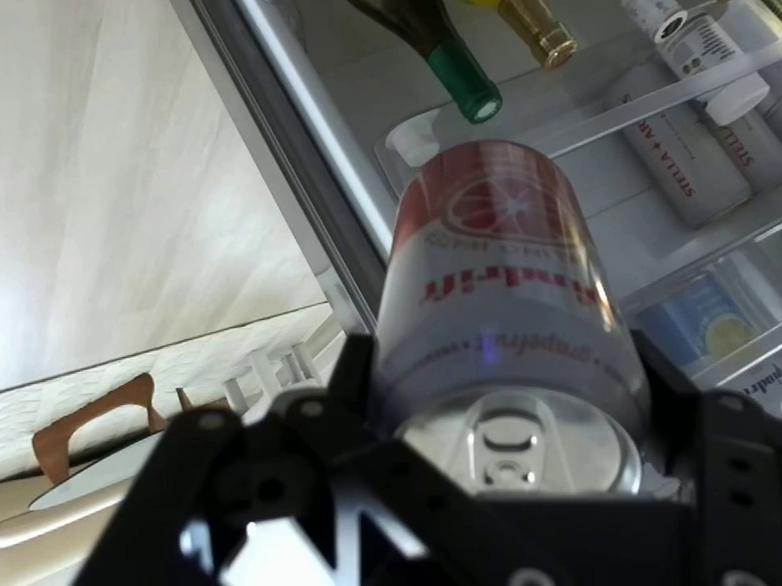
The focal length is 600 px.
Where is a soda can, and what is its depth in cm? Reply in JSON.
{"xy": [507, 268], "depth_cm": 13.8}
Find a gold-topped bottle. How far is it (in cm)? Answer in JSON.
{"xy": [545, 37], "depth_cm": 43.5}
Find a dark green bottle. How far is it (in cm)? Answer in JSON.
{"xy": [466, 80], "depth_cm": 40.9}
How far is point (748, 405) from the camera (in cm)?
12.0
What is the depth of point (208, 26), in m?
0.536
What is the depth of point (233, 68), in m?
0.520
